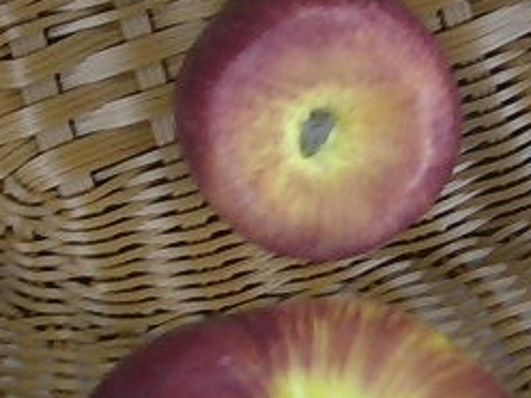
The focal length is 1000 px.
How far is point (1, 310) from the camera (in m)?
0.317
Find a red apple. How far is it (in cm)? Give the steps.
Position in the image: (314, 93)
Endpoints: (216, 15), (418, 217)
Apparent size = √((418 − 216)² + (217 − 15)²) = 286 px
True size ≈ 7.3 cm
Depth = focal length × true size ÷ apparent size = 1000 × 7.3 ÷ 286 = 25.5 cm
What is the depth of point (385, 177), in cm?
24.7
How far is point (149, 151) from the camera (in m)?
0.309
